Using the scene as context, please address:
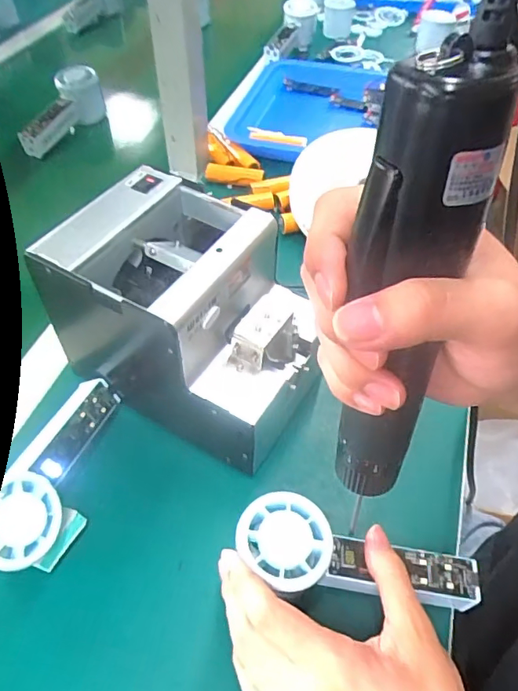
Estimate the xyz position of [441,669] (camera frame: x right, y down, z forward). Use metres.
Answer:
(0.095, 0.169, 0.266)

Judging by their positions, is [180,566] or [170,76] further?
[170,76]

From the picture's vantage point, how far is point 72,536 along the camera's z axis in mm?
352

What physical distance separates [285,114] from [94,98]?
27.4 cm

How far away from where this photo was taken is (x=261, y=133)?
657 millimetres

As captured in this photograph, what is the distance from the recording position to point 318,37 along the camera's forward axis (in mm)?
901

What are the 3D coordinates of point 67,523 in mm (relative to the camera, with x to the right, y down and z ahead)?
(-132, 123, 352)

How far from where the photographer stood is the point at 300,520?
0.31 meters

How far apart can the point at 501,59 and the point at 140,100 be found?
3.985 feet

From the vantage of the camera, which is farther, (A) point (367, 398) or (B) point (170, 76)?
(B) point (170, 76)

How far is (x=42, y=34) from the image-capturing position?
36.83 inches

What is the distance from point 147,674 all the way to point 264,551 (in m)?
0.11

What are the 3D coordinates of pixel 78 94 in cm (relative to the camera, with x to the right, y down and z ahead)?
(-25.0, -34.8, 70.7)

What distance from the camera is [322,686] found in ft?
0.83

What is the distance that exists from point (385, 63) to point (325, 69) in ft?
0.43

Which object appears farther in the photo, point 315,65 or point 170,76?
point 315,65

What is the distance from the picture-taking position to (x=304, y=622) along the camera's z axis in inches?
10.43

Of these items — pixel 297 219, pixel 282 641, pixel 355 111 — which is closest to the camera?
pixel 282 641

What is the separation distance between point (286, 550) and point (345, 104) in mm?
678

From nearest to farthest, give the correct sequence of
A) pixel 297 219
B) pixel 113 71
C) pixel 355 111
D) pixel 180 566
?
pixel 180 566
pixel 297 219
pixel 355 111
pixel 113 71

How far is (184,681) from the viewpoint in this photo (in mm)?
313

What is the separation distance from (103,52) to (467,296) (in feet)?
3.63

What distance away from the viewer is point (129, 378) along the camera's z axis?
414mm
